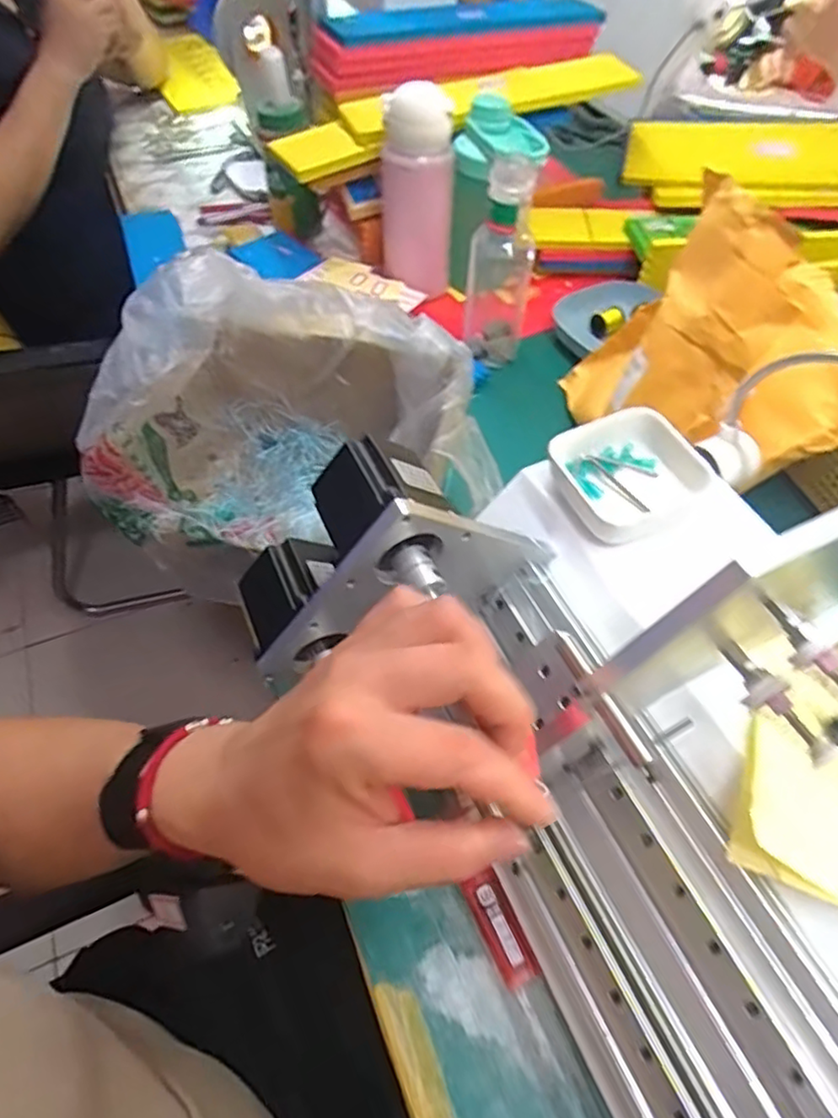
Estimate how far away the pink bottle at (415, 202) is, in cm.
72.8
